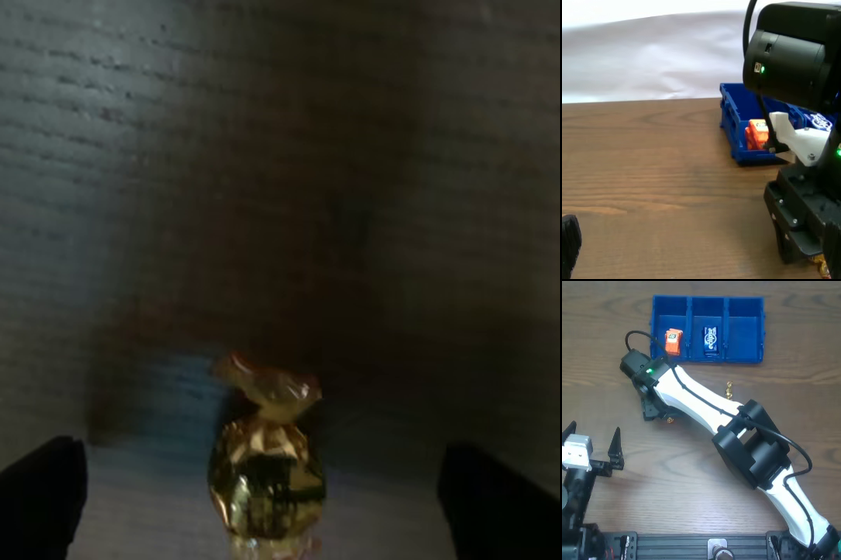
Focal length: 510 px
Input: how far left or right do the fingers have to go to be in line with the foil-wrapped candy located at [265, 465]
Output: left 0.001 meters
Input: Say the depth of the foil-wrapped candy located at [265, 465].
A) 0.009 meters
B) 0.042 meters
C) 0.019 meters
D) 0.092 meters
Output: D)
